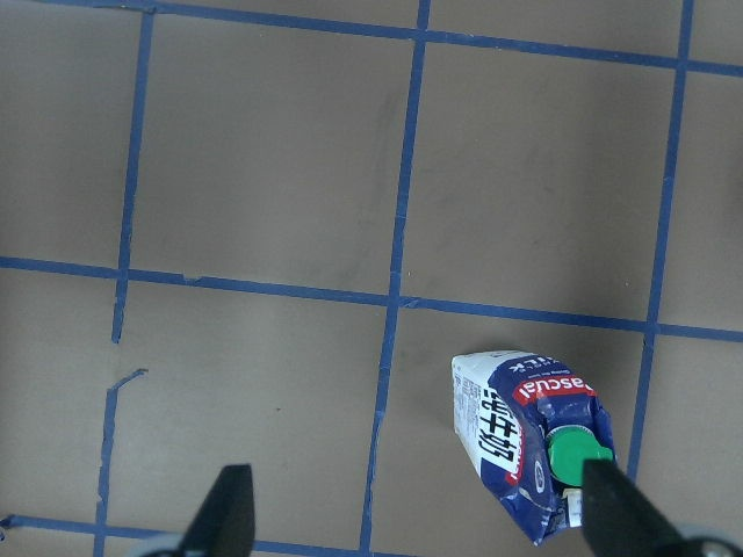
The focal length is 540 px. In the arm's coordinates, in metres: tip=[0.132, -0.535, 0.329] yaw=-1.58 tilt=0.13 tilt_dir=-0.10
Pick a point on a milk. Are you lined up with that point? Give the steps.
Milk: pixel (517, 435)
Going straight down, the gripper lands at: (384, 349)
Error right in the picture ≈ 0.081 m
Error up in the picture ≈ -0.042 m
Picture right, in the arm's axes = (cos(yaw), sin(yaw)) = (cos(-1.58), sin(-1.58)) = (-0.009, -1.000)
Picture up, in the arm's axes = (-sin(yaw), cos(yaw)) = (1.000, -0.009)
Move = error right × picture right + error up × picture up = 0.081 × (-0.009, -1.000) + (-0.042) × (1.000, -0.009) = (-0.043, -0.081) m
Goal = tip + move = (0.132, -0.535) + (-0.043, -0.081) = (0.089, -0.616) m
Length of the move = √((-0.043)² + (-0.081)²) = 0.092 m
Lined up (within 0.02 m)? 0.092 ≥ 0.02, so no
